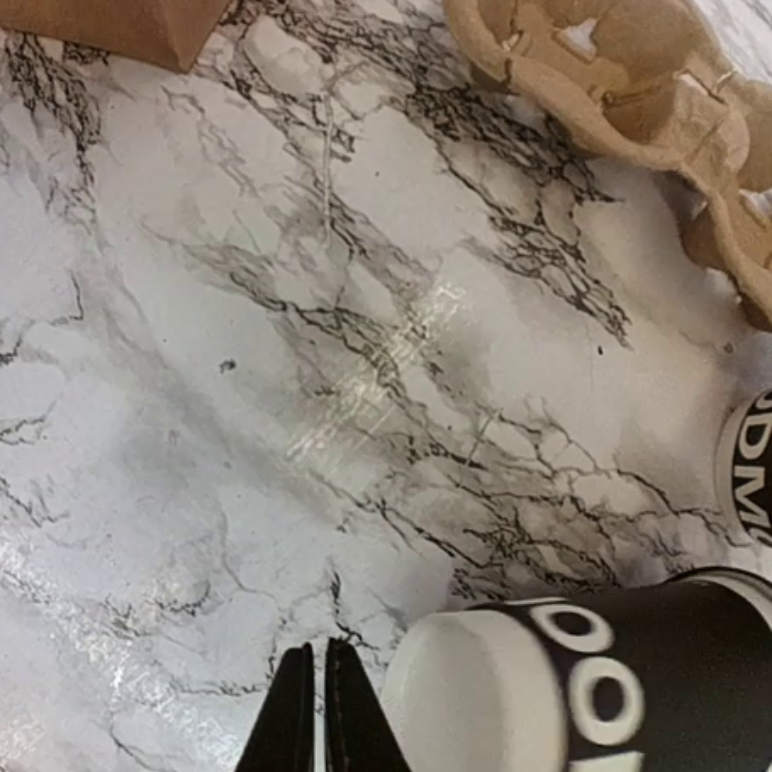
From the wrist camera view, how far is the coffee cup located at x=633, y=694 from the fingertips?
roughly 0.064m

